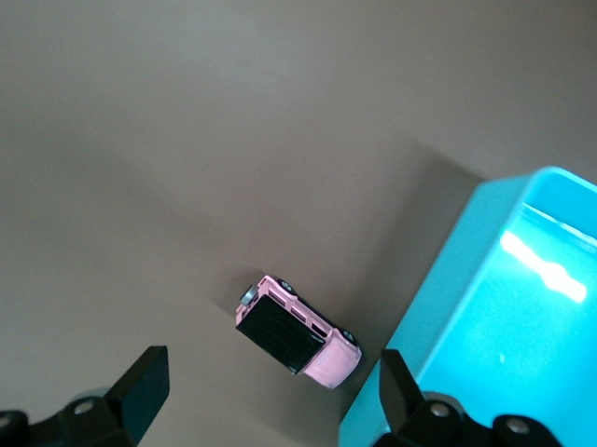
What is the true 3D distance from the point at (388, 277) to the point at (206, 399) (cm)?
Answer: 22.5
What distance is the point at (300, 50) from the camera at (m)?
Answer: 0.326
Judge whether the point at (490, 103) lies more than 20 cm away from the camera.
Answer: yep
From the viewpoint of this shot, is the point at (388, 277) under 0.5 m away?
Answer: yep
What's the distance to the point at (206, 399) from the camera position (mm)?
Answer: 372
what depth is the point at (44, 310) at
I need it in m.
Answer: 0.364
